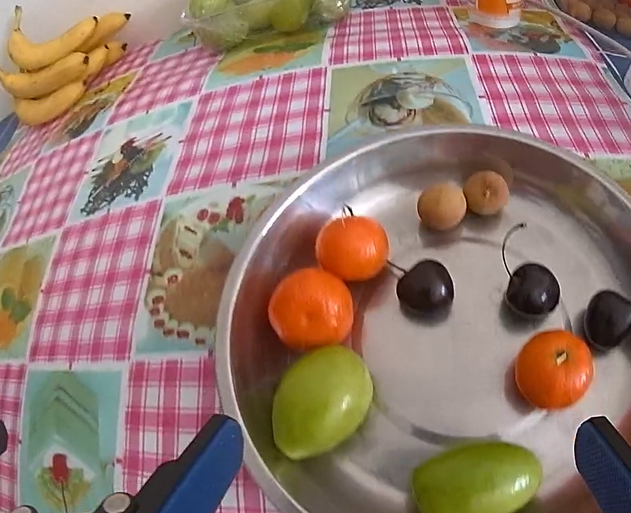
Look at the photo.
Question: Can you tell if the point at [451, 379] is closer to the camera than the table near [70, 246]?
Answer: Yes.

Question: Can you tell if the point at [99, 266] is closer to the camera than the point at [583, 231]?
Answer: No.

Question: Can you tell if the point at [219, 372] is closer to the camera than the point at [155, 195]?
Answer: Yes.

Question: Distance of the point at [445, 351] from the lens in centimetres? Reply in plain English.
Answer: 18.5 cm, roughly.

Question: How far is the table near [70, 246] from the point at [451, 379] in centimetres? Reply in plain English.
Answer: Looks like 31.4 cm.

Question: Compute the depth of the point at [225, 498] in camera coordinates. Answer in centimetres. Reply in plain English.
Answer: About 17.3 cm from the camera.

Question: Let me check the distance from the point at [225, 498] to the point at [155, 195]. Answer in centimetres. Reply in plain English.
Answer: roughly 22.1 cm

